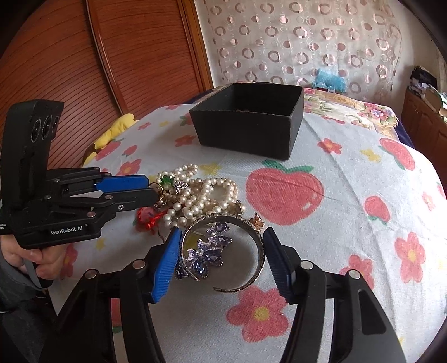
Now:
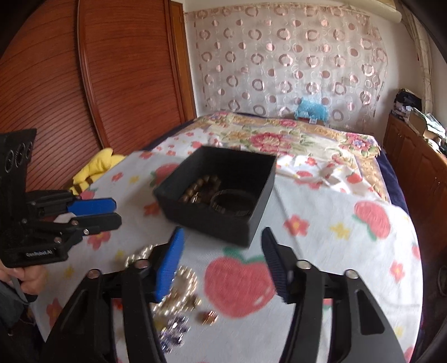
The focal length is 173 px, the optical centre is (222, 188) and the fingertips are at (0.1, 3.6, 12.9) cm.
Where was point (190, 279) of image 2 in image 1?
[231, 187]
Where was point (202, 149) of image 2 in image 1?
[232, 86]
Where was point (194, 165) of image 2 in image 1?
[227, 96]
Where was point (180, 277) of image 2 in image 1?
[220, 186]
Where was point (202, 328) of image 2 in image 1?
[248, 238]
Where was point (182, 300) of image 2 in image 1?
[223, 206]
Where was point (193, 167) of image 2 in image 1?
[226, 97]
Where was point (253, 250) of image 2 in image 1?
[293, 161]
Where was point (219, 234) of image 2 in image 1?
[257, 146]
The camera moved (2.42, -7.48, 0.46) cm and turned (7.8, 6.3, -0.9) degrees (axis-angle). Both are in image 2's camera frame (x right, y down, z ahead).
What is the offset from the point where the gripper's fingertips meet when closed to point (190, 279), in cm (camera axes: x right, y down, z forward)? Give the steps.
In image 1: (231, 187)
Lens distortion: too large to triangulate
Depth ≈ 16.1 cm
Right of the camera ≈ -3.4 cm
Down from the camera ≈ 9.6 cm
Offset = (right, down, depth) - fingertips = (-3.4, 9.6, 16.1) - (0.1, 3.6, 12.9) = (-3.5, 6.0, 3.2) cm
Would the fingertips close on that exact spot? no
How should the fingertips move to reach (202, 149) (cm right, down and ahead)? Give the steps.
In image 1: (232, 86)
Lens distortion: too large to triangulate
Depth ≈ 27.9 cm
Right of the camera ≈ -3.4 cm
Down from the camera ≈ -6.3 cm
Offset = (right, down, depth) - fingertips = (-3.4, -6.3, 27.9) - (0.1, 3.6, 12.9) = (-3.5, -9.9, 15.0) cm
Would the fingertips close on that exact spot? no
